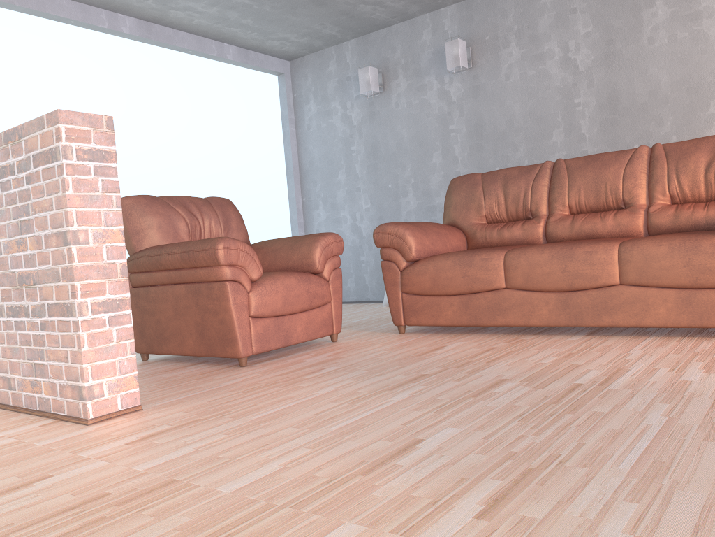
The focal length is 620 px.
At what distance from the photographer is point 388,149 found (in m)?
5.63

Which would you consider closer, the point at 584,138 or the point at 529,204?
the point at 529,204

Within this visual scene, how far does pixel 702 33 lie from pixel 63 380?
428cm

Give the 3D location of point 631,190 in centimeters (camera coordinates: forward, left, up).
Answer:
(343, -152, 43)

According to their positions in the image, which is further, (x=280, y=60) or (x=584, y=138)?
(x=280, y=60)

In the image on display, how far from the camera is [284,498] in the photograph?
1.30 m

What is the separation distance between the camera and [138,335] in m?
3.35

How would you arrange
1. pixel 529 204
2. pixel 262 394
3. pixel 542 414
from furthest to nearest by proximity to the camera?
pixel 529 204 → pixel 262 394 → pixel 542 414

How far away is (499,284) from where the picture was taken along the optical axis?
10.5ft

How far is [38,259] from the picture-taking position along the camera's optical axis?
2.20 metres

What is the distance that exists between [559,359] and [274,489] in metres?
1.52

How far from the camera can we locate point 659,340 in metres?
2.73

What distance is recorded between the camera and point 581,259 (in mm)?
2926

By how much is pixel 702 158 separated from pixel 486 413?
7.45 ft

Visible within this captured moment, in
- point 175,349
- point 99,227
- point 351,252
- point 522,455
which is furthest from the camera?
point 351,252

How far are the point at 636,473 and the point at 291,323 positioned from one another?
2.13 m

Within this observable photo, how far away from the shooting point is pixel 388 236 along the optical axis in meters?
3.58

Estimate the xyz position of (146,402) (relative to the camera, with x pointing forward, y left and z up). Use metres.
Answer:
(2.36, 0.80, -0.51)

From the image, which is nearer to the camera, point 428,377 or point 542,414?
point 542,414

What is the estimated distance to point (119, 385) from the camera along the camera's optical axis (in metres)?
2.17

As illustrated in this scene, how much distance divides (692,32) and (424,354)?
3.01 metres

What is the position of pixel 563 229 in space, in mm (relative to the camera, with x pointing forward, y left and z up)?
(3570, -1185, 223)

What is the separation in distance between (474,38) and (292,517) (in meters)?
4.63
